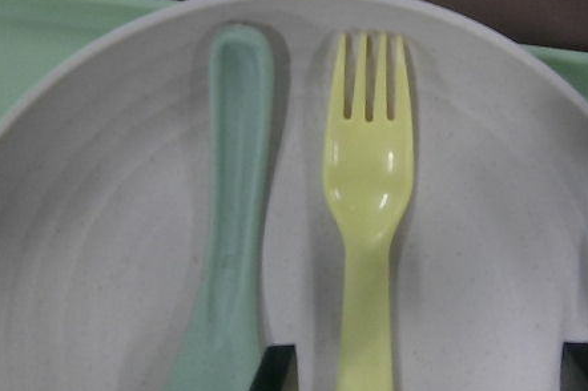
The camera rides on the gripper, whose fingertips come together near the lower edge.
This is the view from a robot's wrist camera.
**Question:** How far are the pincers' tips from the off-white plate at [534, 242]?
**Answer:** 5.0 centimetres

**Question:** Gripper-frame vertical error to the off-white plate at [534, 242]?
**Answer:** 2.9 centimetres up

